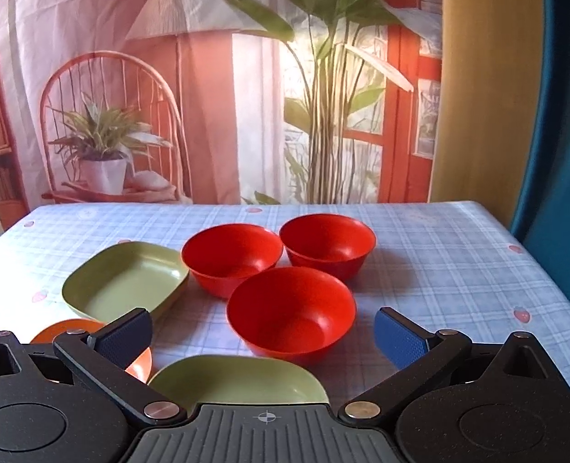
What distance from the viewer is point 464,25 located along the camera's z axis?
56.6cm

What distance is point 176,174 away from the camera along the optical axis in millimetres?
745

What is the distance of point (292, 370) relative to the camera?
0.272 meters

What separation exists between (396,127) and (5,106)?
102.2 cm

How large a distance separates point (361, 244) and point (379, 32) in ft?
1.330

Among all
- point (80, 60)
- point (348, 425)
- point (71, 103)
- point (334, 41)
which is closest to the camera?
point (348, 425)

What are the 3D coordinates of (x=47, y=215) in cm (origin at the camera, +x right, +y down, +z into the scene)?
(-50.6, -3.3, 60.8)

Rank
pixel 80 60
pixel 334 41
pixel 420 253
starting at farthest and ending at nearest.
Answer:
pixel 80 60, pixel 334 41, pixel 420 253

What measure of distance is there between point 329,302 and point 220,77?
49.4 centimetres

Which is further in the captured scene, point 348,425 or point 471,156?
point 471,156

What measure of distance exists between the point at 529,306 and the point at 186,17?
0.757m

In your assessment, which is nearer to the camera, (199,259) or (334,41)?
(199,259)

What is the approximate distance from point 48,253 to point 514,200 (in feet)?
3.270

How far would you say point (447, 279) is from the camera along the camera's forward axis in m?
0.427

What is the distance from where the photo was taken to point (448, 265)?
1.492ft

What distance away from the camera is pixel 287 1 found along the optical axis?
535mm

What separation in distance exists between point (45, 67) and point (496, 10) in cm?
106.5

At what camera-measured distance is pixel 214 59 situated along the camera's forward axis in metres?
0.603

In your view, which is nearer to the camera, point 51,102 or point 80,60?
point 80,60

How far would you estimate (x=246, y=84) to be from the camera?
0.628 m

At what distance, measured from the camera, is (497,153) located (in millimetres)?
686

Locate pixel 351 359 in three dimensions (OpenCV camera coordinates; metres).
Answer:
(0.068, 0.128, 0.324)

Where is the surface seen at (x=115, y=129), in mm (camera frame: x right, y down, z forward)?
(-384, -235, 692)
